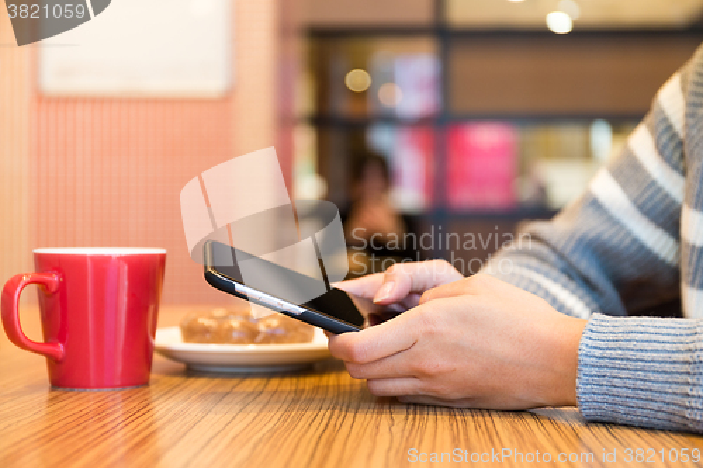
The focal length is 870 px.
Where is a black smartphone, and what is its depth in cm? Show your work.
Location: (310, 312)
Edges: (205, 262), (388, 316)
Size in the image = sqrt((388 - 205)**2 + (316 - 262)**2) = 191 px
Real size ~ 13.6 cm
Distance from the camera = focal length * real size / size in the image = 870 * 13.6 / 191 = 61.9 cm
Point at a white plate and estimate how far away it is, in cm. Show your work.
Location: (241, 353)
Edges: (156, 350), (328, 356)
Size in the image = sqrt((328 - 156)**2 + (356 - 350)**2) = 172 px
Real size ~ 14.3 cm
Distance from the camera = focal length * real size / size in the image = 870 * 14.3 / 172 = 72.3 cm
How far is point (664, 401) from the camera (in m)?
0.576
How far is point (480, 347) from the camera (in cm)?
62.4
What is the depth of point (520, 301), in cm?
64.4
